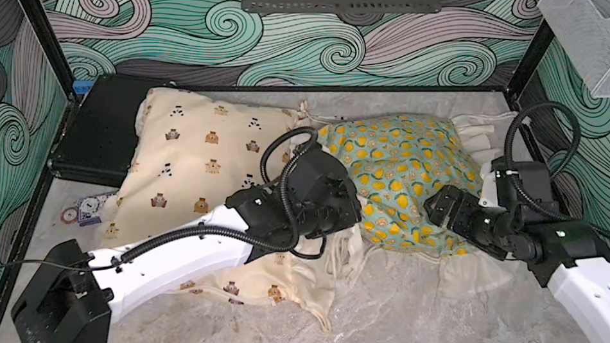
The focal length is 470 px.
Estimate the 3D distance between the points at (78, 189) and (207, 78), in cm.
42.8
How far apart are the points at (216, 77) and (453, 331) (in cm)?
79.9
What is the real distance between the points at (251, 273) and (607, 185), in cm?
74.2
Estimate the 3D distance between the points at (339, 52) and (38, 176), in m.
0.80
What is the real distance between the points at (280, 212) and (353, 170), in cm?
40.2
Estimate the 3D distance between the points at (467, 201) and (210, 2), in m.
0.71
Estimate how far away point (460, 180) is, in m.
0.93
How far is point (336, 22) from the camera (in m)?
1.14
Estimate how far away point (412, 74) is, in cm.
125.1
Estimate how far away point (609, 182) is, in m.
0.94
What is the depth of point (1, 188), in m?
0.97
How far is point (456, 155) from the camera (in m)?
0.98
